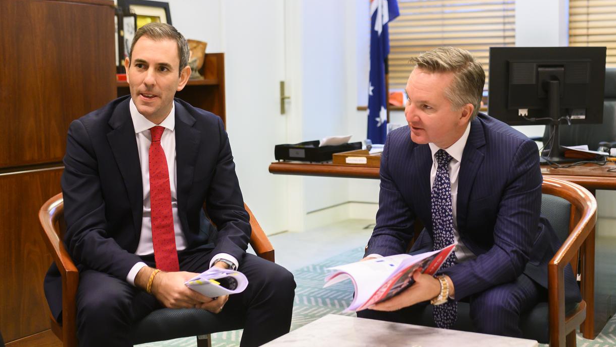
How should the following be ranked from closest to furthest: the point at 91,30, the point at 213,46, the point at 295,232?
the point at 91,30
the point at 213,46
the point at 295,232

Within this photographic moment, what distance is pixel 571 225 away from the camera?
2.28 m

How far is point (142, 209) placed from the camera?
2.27 meters

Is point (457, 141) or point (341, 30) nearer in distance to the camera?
point (457, 141)

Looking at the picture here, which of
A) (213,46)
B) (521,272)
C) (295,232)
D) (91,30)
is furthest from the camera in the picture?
(295,232)

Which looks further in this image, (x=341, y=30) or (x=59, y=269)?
(x=341, y=30)

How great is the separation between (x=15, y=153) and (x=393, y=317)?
5.55 ft

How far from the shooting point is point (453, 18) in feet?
20.6

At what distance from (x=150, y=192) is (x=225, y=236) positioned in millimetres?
275

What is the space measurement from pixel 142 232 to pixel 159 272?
232 mm

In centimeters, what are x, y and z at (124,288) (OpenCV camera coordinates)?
(-53, 33, 206)

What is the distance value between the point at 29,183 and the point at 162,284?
1154 millimetres

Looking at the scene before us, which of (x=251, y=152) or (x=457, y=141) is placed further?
(x=251, y=152)

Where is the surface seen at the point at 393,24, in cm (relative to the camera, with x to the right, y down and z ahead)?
(77, -136, 648)

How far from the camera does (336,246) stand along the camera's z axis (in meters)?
5.32

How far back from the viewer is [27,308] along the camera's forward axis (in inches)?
115

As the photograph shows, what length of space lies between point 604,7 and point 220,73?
3336 mm

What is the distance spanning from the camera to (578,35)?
586 cm

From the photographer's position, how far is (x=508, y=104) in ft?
11.7

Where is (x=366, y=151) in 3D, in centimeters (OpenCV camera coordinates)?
(31, -11, 373)

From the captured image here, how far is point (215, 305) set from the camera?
209 centimetres

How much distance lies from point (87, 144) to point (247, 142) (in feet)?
10.2

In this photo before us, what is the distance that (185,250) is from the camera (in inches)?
92.4
